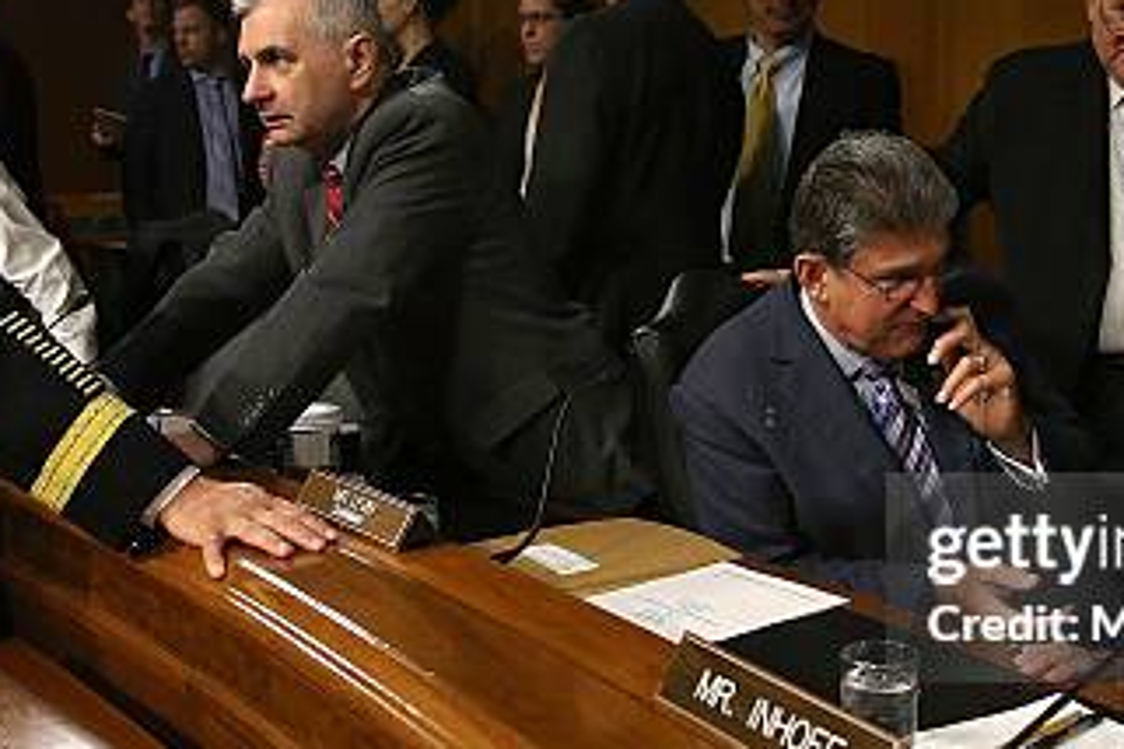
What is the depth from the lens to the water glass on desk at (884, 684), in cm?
132.2
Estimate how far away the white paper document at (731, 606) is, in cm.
168.6
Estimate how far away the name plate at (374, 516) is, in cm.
167.2
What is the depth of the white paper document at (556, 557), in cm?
181.2
